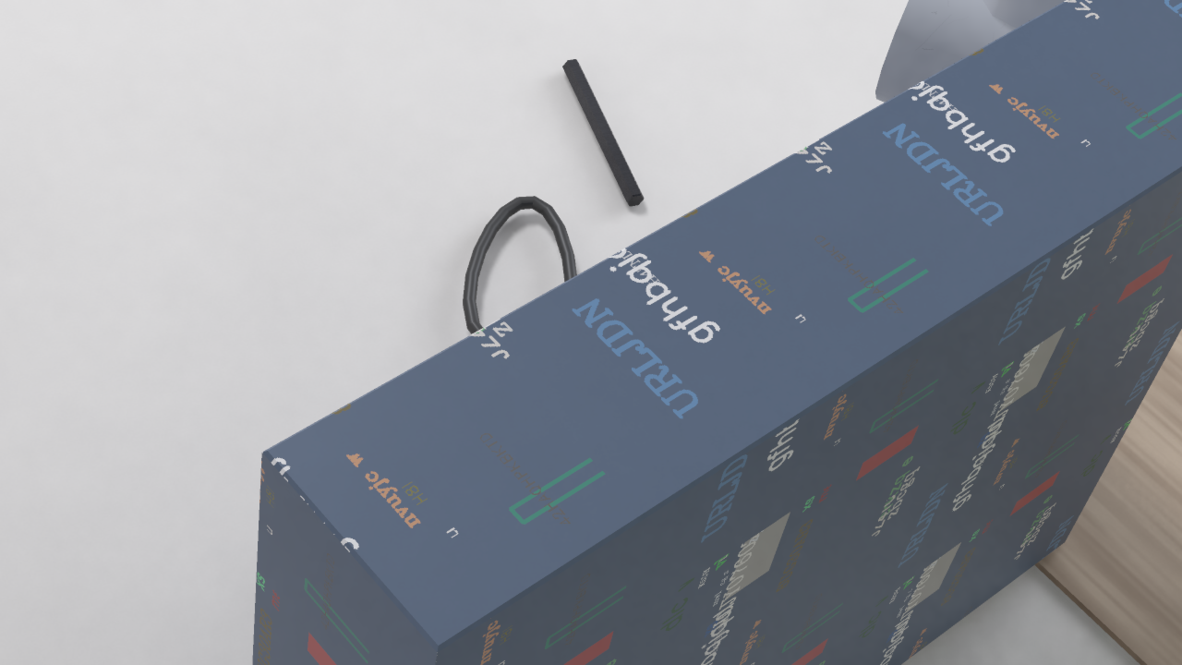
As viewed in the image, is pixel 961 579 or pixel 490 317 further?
pixel 490 317

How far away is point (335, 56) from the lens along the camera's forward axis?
2.701 feet

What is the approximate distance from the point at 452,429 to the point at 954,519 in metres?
0.20

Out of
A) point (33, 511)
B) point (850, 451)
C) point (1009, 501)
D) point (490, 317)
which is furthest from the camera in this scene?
point (490, 317)

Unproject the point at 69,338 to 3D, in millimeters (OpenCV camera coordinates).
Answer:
(-170, 2, 724)

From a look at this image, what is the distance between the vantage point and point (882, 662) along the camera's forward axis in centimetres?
66.8

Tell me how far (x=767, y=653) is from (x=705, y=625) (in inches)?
2.23

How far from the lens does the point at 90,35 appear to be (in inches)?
31.98

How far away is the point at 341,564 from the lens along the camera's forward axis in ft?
1.45

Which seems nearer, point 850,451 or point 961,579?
point 850,451

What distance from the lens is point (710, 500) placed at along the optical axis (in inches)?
18.47

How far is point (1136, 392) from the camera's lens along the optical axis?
2.147ft

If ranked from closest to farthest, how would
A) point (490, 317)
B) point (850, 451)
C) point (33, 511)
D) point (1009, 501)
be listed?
1. point (850, 451)
2. point (1009, 501)
3. point (33, 511)
4. point (490, 317)

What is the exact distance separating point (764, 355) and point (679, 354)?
0.02m

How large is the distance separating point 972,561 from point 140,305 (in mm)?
285

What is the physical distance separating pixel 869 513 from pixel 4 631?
26.5 centimetres

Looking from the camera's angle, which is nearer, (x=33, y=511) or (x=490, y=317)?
(x=33, y=511)

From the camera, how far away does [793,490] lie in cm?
50.2

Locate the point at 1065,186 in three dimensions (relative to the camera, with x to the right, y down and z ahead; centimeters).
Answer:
(11.3, -3.5, 52.7)

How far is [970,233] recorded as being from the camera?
51.3 cm

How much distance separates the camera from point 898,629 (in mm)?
654

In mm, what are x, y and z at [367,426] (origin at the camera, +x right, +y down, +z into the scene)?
(-46, 19, 454)

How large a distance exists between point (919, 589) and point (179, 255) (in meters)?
0.28
